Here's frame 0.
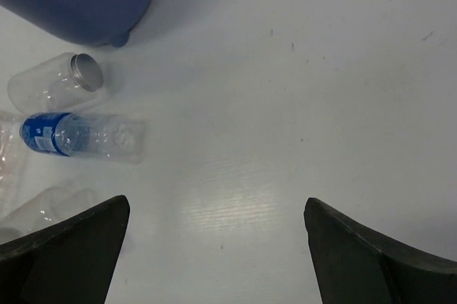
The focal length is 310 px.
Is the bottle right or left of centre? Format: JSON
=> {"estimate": "left"}
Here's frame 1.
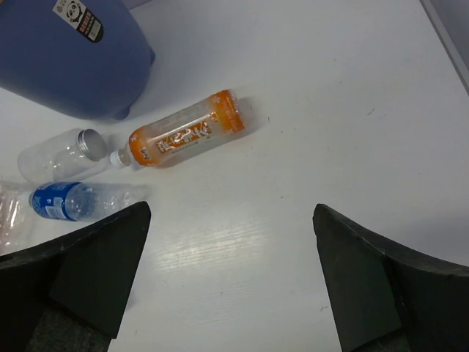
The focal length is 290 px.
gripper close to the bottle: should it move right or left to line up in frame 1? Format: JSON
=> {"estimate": "left"}
